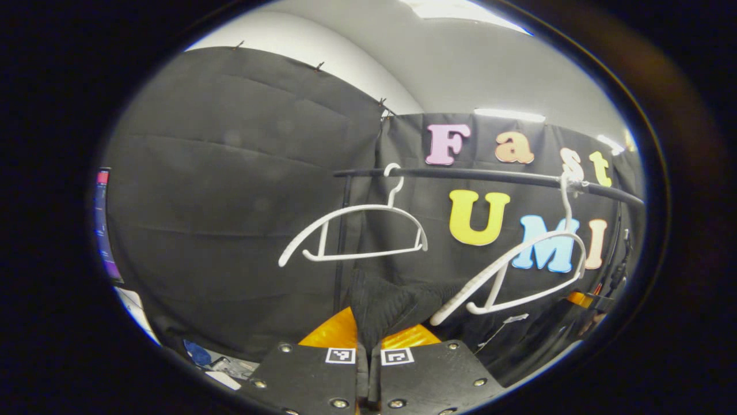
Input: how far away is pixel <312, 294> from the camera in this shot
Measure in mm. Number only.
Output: 917
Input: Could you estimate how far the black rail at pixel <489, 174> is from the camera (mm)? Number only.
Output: 231
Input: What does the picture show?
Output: A fisheye view from a gripper shows two empty hangers on a rail in front of a dark curtain with colourful letters on it.
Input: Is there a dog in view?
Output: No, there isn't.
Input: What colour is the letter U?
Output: The letter U is yellow.
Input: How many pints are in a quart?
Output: Two pints.
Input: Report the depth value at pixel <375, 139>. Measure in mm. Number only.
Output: 1227
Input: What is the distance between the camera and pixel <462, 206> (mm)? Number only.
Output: 884
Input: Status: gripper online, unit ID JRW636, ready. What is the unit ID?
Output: The unit ID is JRW636.
